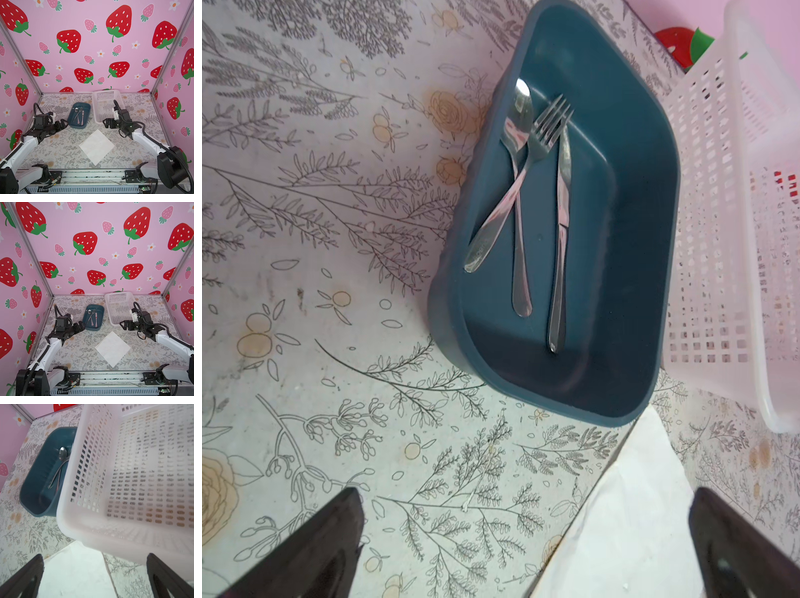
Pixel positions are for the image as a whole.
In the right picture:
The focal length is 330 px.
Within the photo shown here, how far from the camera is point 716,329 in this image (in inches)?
10.48

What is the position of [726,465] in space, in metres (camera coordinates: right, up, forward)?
(0.279, -0.193, 0.383)

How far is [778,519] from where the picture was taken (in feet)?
1.463

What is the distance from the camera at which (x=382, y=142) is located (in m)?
0.214

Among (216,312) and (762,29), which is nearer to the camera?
(216,312)

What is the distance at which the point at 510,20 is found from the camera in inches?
11.18

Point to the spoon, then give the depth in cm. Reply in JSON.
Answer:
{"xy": [519, 116], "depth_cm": 25.1}

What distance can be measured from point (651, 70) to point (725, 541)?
0.470 m

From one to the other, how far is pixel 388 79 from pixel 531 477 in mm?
267

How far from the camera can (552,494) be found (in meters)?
0.246

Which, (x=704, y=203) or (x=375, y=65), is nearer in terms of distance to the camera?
(x=375, y=65)

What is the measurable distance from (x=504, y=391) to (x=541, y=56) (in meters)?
0.230

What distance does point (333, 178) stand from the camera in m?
0.196

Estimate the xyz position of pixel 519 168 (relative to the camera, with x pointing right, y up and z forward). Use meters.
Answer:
(0.015, 0.094, 0.262)

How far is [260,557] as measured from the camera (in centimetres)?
15.7

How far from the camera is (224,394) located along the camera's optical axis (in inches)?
6.29

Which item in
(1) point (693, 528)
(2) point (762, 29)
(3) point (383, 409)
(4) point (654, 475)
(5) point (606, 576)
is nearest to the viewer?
(1) point (693, 528)

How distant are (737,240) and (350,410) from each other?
11.63 inches
